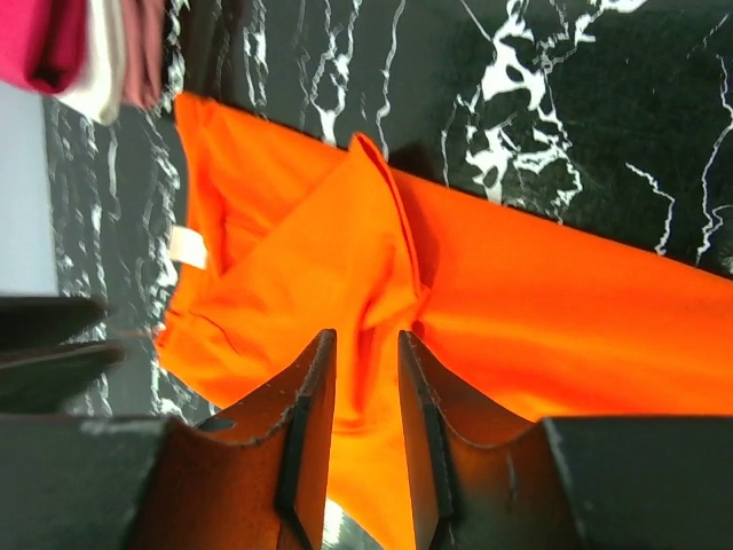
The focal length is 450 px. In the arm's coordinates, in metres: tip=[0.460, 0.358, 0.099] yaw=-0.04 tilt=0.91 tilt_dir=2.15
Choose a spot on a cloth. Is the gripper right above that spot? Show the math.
Cloth: at (558, 320)
Where the gripper would land: (466, 297)
Offset right in the picture ≈ 0.042 m
Offset up in the picture ≈ -0.004 m
Picture right, in the arm's axes = (cos(yaw), sin(yaw)) = (cos(-0.04), sin(-0.04)) = (0.999, -0.040)
Picture up, in the arm's axes = (-sin(yaw), cos(yaw)) = (0.040, 0.999)
Move = offset right · picture right + offset up · picture up = 0.042 · (0.999, -0.040) + (-0.004) · (0.040, 0.999) = (0.042, -0.006) m
New position = tip + move = (0.460, 0.358) + (0.042, -0.006) = (0.502, 0.352) m
Length of the move = √(0.042² + (-0.006)²) = 0.042 m
Lined up (within 0.02 m)? 0.042 ≥ 0.02, so no
